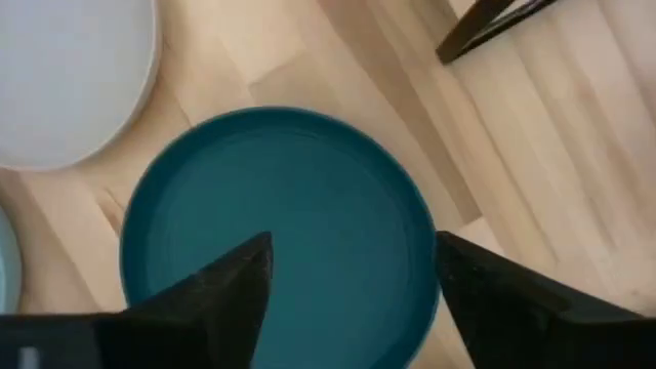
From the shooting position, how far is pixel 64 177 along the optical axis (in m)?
0.23

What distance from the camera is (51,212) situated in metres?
0.24

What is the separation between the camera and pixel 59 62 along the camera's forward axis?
0.734 ft

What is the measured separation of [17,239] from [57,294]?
0.164ft

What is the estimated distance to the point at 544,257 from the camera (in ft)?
0.69

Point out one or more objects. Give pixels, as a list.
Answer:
- dark teal plate (277, 236)

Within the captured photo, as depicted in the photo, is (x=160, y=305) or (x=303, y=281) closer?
(x=160, y=305)

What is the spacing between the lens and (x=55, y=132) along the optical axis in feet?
0.75

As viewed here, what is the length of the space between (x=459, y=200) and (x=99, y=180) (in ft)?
0.80

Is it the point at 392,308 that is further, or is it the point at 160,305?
the point at 392,308

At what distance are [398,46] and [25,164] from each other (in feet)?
0.86

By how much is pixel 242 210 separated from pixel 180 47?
0.373ft

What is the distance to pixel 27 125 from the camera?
0.23 m

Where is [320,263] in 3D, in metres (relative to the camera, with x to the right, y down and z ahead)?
(-0.003, 0.051, 0.221)

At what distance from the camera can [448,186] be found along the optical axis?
212mm

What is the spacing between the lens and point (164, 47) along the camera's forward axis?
21.8 centimetres

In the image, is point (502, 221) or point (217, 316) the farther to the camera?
point (502, 221)

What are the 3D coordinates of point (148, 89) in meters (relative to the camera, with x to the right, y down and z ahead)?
(-0.114, -0.062, 0.213)
